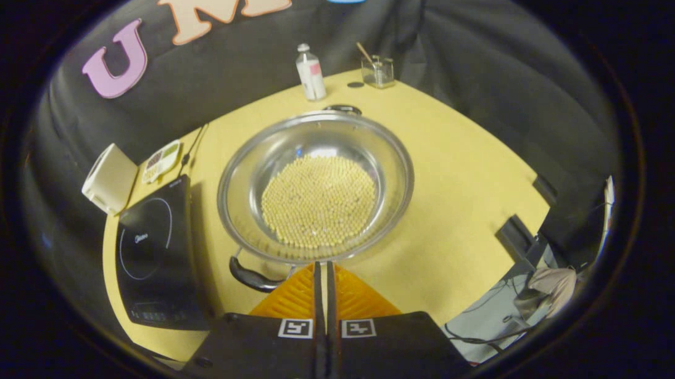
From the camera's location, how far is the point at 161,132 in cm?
42.1

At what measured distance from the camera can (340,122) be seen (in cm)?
30.9

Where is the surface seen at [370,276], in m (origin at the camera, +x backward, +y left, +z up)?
(-0.227, -0.044, -0.126)

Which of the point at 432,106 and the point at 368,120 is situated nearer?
the point at 368,120

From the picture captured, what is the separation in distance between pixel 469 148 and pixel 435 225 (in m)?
0.21

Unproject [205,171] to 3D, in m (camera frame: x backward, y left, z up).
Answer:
(-0.378, 0.303, 0.044)

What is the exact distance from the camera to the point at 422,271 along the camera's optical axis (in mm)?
221

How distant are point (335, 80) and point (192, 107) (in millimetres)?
485

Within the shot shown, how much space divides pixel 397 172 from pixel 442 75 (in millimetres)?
832

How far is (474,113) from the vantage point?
0.70 m

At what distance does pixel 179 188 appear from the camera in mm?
281

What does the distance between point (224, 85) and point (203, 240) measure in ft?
1.65

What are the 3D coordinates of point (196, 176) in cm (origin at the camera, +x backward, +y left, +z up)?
(-37.3, 32.7, 3.1)

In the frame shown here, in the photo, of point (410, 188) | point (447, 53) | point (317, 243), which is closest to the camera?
point (410, 188)

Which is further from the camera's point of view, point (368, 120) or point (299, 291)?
point (368, 120)

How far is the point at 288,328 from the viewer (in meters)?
0.06

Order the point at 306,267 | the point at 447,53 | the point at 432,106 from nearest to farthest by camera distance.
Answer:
the point at 306,267 < the point at 432,106 < the point at 447,53

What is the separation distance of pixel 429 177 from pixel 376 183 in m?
0.10

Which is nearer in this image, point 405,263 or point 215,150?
point 405,263

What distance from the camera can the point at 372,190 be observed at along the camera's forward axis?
0.30 m

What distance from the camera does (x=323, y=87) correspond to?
18.15 inches

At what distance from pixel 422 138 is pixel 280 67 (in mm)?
487

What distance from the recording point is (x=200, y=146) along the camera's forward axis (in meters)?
0.44
